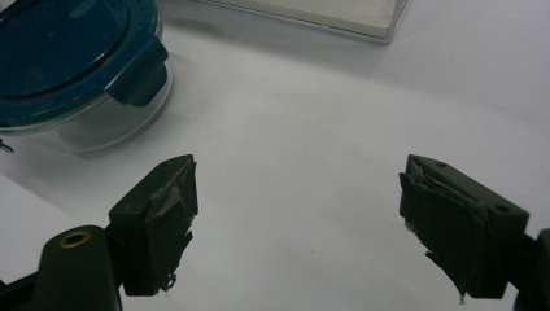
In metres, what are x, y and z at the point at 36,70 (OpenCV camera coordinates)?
(-0.150, -0.054, 0.177)

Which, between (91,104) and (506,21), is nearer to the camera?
(91,104)

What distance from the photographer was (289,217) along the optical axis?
0.18 meters

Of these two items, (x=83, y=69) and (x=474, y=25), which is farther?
(x=474, y=25)

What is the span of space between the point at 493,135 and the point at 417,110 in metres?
0.05

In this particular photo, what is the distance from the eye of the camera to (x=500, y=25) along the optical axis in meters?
0.24

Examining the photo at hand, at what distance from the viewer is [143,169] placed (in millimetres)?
214

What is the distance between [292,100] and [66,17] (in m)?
0.17

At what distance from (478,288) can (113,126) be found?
25.5cm

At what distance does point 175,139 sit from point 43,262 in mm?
173

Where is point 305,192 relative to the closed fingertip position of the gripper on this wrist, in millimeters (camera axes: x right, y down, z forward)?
(12, 18, 75)

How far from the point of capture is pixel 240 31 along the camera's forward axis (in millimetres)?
276

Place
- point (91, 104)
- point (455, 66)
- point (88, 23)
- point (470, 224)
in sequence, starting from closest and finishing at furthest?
1. point (470, 224)
2. point (91, 104)
3. point (88, 23)
4. point (455, 66)

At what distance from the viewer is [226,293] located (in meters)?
0.16

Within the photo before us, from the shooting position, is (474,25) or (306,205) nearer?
(306,205)

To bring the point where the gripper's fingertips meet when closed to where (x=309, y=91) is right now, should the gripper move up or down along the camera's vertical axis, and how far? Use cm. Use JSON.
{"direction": "up", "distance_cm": 5.8}

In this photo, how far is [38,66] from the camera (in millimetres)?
179

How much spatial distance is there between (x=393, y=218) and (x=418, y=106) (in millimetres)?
90

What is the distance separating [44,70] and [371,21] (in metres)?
0.24

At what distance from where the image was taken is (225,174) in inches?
7.96

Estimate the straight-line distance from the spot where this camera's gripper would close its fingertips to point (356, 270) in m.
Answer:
0.09

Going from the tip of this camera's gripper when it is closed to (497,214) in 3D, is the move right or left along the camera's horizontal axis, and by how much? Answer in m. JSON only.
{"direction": "right", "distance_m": 0.040}

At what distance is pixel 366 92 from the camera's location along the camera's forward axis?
8.68 inches

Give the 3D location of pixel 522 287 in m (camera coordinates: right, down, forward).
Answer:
(0.055, 0.029, 0.062)

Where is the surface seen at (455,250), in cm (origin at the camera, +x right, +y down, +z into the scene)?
(4.7, 2.5, 7.2)

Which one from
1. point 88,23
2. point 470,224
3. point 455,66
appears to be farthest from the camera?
point 455,66

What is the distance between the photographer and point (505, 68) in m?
0.21
